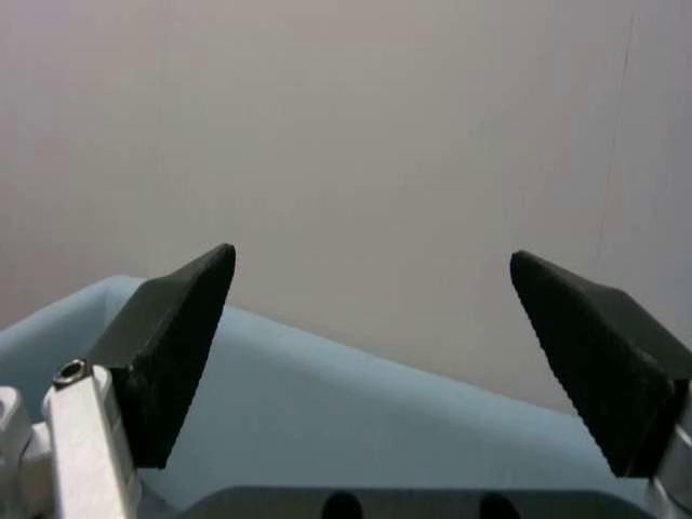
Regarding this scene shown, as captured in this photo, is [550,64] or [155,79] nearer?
[550,64]

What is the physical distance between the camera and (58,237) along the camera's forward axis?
118.9 centimetres

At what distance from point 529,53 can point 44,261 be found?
1.544 metres

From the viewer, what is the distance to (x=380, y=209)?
2.708 feet

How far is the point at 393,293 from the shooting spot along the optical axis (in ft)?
2.718

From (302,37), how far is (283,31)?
0.177 feet

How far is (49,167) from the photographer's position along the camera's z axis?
3.866ft

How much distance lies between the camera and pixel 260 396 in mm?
809

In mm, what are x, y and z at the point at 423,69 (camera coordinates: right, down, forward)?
(178, -319, 775)

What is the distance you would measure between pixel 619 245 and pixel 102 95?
140.5 cm

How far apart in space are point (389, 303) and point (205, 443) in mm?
527

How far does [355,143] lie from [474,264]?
0.344m

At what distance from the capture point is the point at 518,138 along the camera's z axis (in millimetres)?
725

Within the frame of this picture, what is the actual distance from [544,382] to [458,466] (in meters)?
0.243

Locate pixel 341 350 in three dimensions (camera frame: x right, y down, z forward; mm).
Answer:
(-4, 148, 778)

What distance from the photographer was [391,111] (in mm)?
804

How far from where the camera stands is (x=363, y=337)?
0.858m

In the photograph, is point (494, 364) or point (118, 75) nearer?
point (494, 364)

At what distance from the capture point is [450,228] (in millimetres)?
781

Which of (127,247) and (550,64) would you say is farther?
(127,247)

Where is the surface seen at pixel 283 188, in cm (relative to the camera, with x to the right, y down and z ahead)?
(-15.3, -14.1, 90.4)
